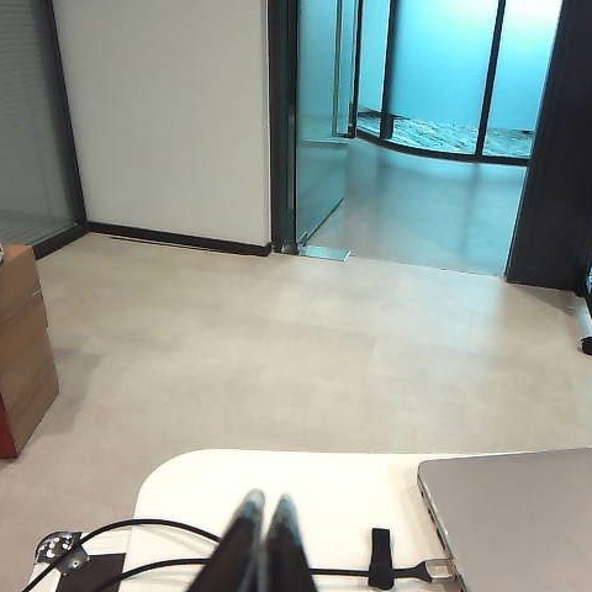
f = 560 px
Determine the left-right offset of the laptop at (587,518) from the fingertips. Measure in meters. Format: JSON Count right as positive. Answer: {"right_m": 0.188}
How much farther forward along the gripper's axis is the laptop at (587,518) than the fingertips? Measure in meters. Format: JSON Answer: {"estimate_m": 0.197}
